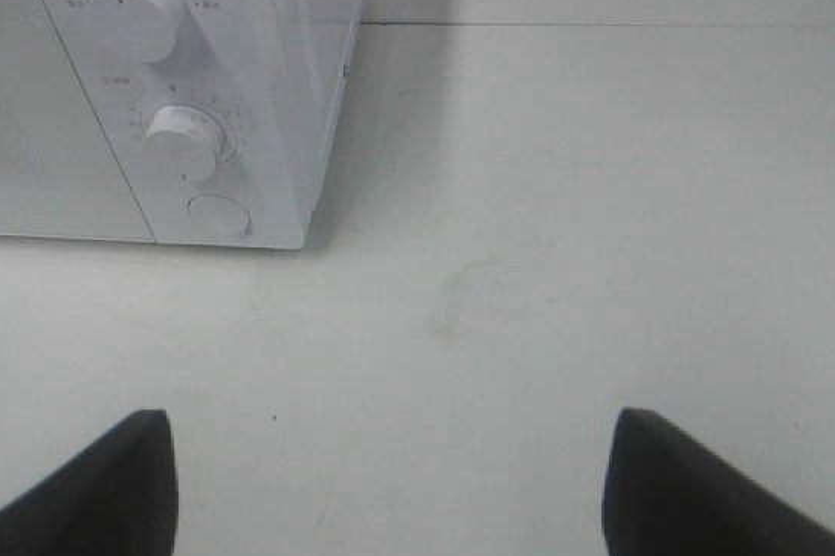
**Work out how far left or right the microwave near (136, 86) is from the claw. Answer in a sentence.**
The left/right displacement of the microwave relative to the tool tip is 4.5 inches to the left.

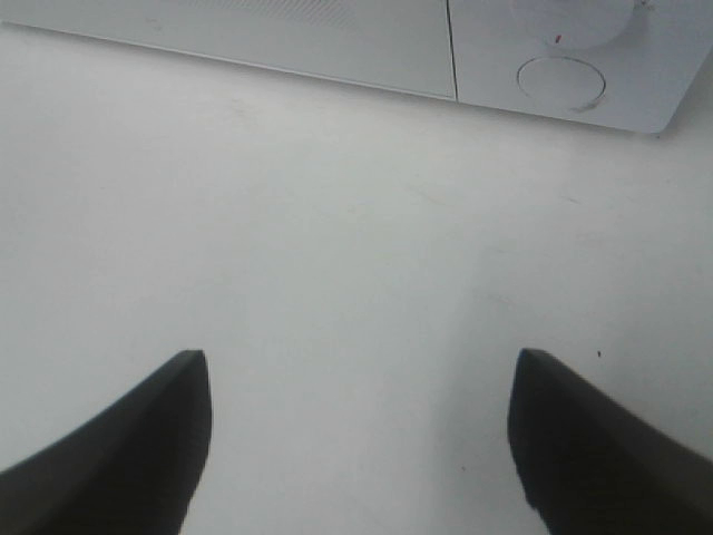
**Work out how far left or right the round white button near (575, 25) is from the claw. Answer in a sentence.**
The left/right displacement of the round white button near (575, 25) relative to the tool tip is 2.8 inches to the right.

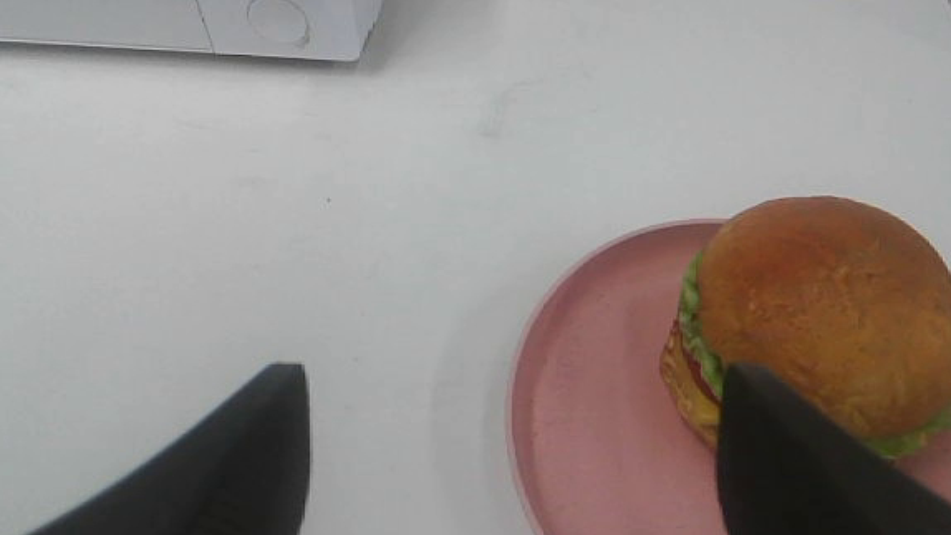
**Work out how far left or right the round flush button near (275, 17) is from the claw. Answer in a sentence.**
The left/right displacement of the round flush button near (275, 17) relative to the tool tip is 5.3 inches to the left.

